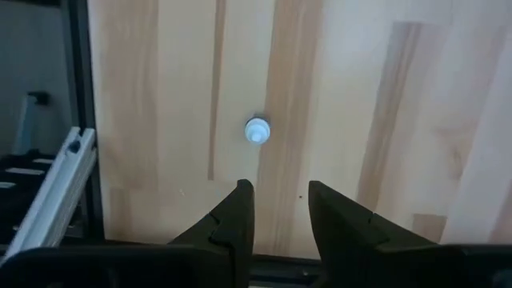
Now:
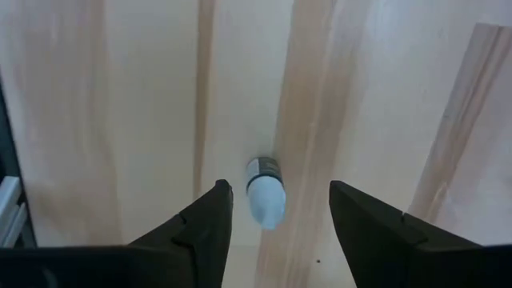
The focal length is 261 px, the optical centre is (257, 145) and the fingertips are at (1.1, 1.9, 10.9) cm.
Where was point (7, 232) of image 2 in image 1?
[82, 173]
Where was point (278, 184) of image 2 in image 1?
[266, 125]
